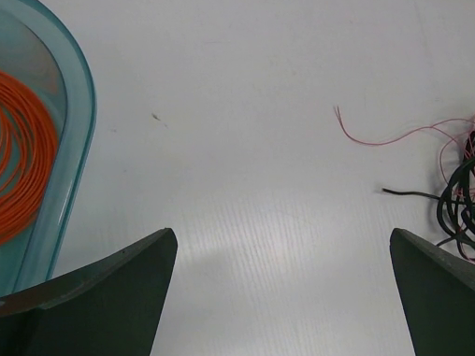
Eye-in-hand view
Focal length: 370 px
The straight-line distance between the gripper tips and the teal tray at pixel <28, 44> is 0.201 m.
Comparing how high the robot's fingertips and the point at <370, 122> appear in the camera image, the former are lower.
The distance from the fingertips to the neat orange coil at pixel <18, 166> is 0.217 m.
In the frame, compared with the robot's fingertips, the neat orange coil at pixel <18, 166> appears higher.
